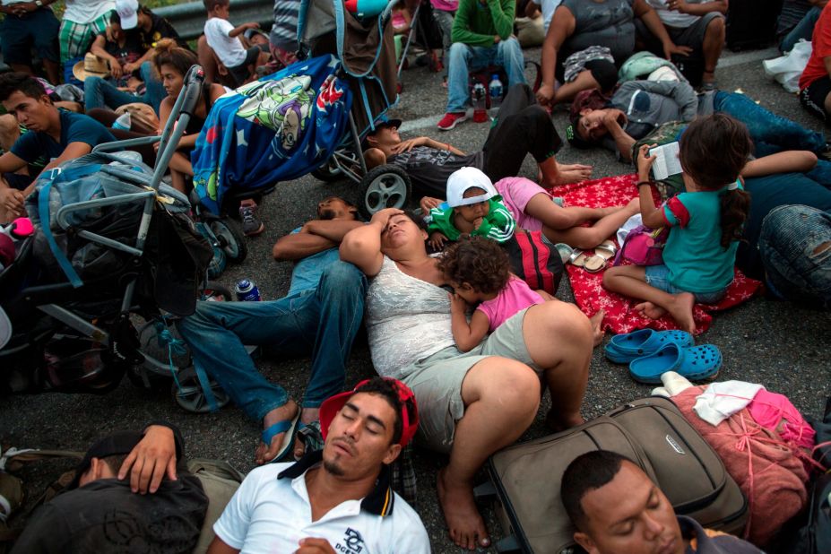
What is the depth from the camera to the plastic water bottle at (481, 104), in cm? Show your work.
Edges: (479, 82), (480, 122)
Actual span across the line of sight ≈ 38.9 cm
Span in pixels = sqrt((480 - 479)^2 + (122 - 82)^2) = 40 px
Focal length ≈ 540 px
Distance from the camera = focal length * actual span / span in pixels = 540 * 38.9 / 40 = 525.1 cm
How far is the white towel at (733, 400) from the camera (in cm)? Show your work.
Edges: (703, 420), (759, 384)
Actual span across the line of sight ≈ 24.0 cm
Span in pixels = sqrt((759 - 703)^2 + (420 - 384)^2) = 67 px
Distance from the camera = focal length * actual span / span in pixels = 540 * 24.0 / 67 = 193.4 cm
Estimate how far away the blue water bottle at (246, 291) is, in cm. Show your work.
Edges: (234, 291), (259, 291)
Actual span across the line of sight ≈ 14.6 cm
Span in pixels = 259 - 234 = 25 px
Distance from the camera = focal length * actual span / span in pixels = 540 * 14.6 / 25 = 315.4 cm
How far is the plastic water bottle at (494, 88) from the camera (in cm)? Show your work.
Edges: (494, 74), (497, 104)
Actual span across the line of sight ≈ 29.4 cm
Span in pixels = sqrt((497 - 494)^2 + (104 - 74)^2) = 30 px
Distance from the camera = focal length * actual span / span in pixels = 540 * 29.4 / 30 = 529.2 cm
